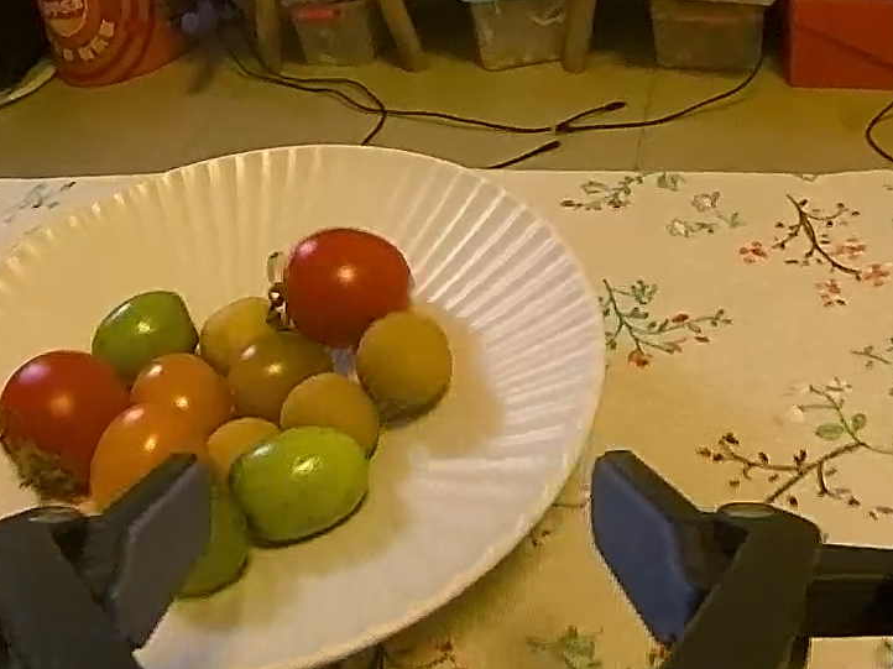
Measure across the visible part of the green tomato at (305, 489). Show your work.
Actual span ≈ 2.6 cm
Edges: (280, 435), (325, 530)
Span in pixels = √((325 - 280)² + (530 - 435)²) = 105 px
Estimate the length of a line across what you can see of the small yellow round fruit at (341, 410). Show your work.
Actual span ≈ 2.5 cm
Edges: (290, 395), (380, 422)
Span in pixels = √((380 - 290)² + (422 - 395)²) = 94 px
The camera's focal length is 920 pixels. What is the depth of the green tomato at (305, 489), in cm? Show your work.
Depth = focal length · actual span / span in pixels = 920 · 2.6 / 105 = 22.8 cm
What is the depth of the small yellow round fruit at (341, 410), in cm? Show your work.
Depth = focal length · actual span / span in pixels = 920 · 2.5 / 94 = 24.5 cm
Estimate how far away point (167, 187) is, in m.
0.33
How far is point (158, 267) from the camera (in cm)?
31.8
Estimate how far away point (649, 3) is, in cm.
111.0
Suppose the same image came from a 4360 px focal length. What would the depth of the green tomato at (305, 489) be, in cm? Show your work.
Depth = focal length · actual span / span in pixels = 4360 · 2.6 / 105 = 108.0 cm
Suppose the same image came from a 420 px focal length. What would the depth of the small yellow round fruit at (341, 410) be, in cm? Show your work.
Depth = focal length · actual span / span in pixels = 420 · 2.5 / 94 = 11.2 cm
